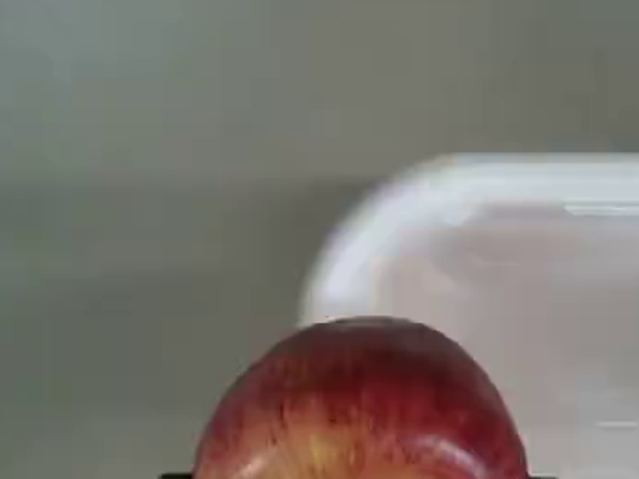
distance from camera to pixel (469, 316)? (in m)

Approximately 0.366 metres.

what is distance of pixel (30, 468) to the camera
(in m)

I'd say 0.429 metres.

I want to know how far pixel (502, 271) is from the camera. (in m)

The camera is 0.358 metres from pixel (502, 271).

How far apart, point to point, are pixel (123, 147) and pixel (469, 316)? (in m)

Approximately 0.197 metres.

Give the depth of pixel (123, 147) relative to the camera. (in m)

It's 0.382 metres away.

